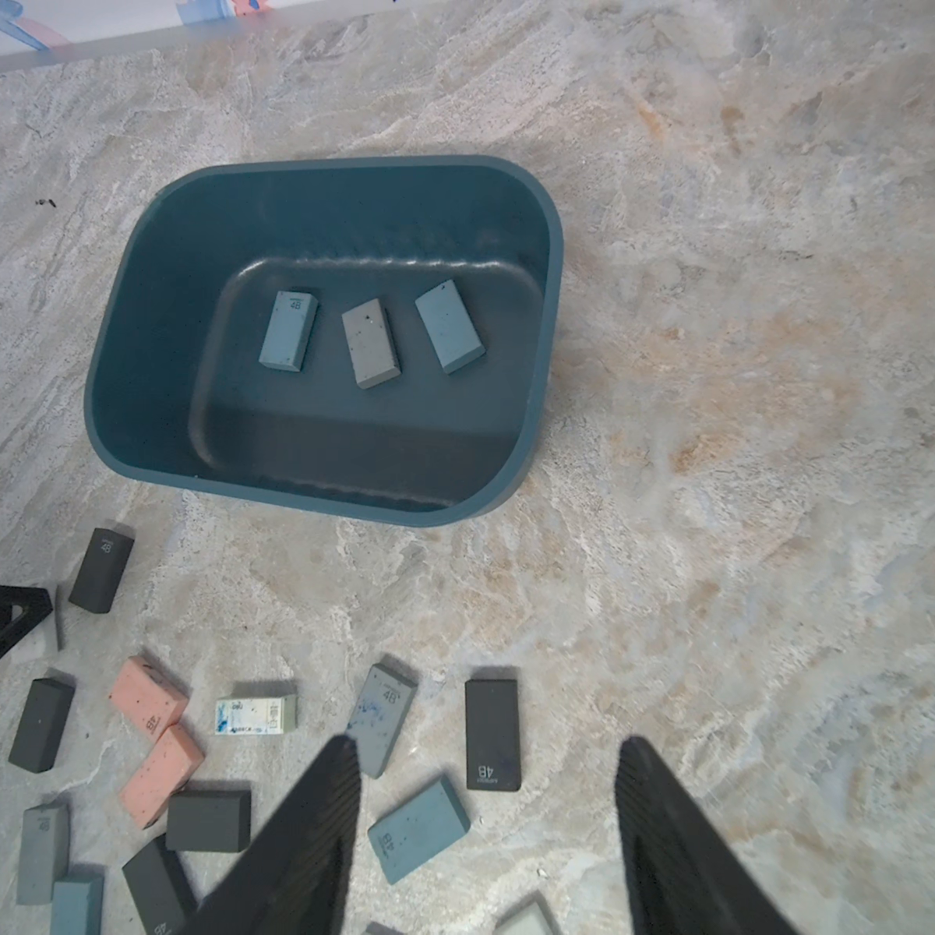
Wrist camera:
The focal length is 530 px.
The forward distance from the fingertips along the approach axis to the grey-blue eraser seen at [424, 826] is 9cm.
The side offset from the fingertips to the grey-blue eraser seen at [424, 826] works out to 3cm left.
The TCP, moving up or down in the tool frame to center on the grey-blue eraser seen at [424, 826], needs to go 16cm down.
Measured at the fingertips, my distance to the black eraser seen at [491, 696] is 16cm.
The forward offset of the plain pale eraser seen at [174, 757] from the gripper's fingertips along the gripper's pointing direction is 12cm.
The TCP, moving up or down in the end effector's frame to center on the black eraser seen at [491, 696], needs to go 11cm down.
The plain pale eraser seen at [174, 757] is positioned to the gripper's left.
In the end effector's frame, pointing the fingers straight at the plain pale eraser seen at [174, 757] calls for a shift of 17cm left and 17cm down.
